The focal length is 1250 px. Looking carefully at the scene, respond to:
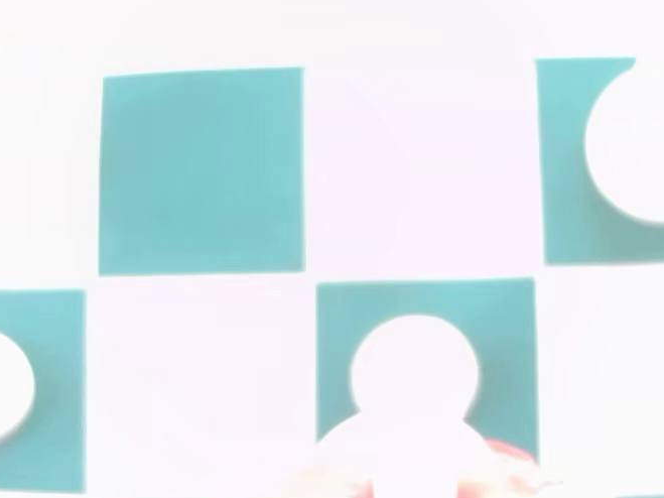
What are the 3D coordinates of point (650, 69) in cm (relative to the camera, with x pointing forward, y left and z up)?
(20.4, -5.4, 3.0)

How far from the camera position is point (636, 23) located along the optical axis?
0.21 m

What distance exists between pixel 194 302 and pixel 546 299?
0.192 feet

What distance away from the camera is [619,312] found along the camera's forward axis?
20.1 centimetres

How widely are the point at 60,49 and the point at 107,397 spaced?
64mm

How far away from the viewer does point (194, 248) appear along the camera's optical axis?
0.694ft

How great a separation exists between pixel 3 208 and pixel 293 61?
0.190ft

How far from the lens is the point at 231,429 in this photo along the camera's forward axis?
205 mm

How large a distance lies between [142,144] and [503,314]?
0.225 ft

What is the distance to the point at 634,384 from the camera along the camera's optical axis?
199 millimetres

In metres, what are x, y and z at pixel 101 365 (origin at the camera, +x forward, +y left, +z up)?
(0.210, 0.039, -0.020)

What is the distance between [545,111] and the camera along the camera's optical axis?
20.9 centimetres

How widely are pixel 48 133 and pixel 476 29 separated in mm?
78

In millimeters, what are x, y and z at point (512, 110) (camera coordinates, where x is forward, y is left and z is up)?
(209, -31, 24)

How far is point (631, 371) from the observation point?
0.20m

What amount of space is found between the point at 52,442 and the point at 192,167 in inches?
2.10

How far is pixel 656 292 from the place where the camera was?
0.660ft

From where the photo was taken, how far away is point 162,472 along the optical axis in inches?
8.08
